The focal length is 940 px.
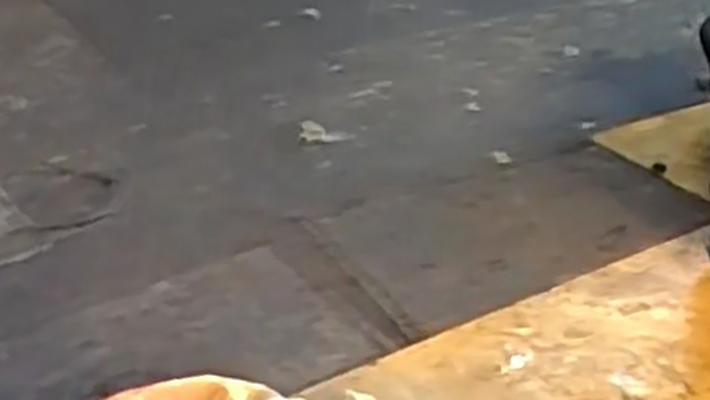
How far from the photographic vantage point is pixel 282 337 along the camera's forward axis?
136.6cm

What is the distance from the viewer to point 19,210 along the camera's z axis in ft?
5.35

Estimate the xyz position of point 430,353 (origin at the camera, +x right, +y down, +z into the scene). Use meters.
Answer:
(0.104, 0.211, 1.312)

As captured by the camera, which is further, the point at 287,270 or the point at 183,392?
the point at 287,270

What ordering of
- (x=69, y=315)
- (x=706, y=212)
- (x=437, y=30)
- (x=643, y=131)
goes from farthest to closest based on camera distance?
(x=437, y=30)
(x=643, y=131)
(x=706, y=212)
(x=69, y=315)

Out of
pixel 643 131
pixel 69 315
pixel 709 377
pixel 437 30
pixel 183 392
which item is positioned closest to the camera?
pixel 183 392

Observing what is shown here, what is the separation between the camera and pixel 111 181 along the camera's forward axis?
5.636 feet

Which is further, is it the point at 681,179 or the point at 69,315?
the point at 681,179

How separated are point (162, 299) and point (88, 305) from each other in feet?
0.37

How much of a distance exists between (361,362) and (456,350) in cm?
13.1

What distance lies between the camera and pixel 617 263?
1478mm

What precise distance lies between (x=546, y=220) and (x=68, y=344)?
799 millimetres

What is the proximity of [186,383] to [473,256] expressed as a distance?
0.58m

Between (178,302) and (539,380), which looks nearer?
(539,380)

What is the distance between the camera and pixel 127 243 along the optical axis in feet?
5.22

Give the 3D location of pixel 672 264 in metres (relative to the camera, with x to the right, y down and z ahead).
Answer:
(0.491, 0.100, 1.463)

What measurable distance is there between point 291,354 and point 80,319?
1.055 ft

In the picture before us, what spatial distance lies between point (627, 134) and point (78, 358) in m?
1.09

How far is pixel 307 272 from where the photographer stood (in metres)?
1.50

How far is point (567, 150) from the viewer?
69.67 inches

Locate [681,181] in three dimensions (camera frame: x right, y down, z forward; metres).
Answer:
(0.565, -0.033, 1.634)

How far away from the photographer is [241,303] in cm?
140.4

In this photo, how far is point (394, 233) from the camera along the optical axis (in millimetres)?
1593
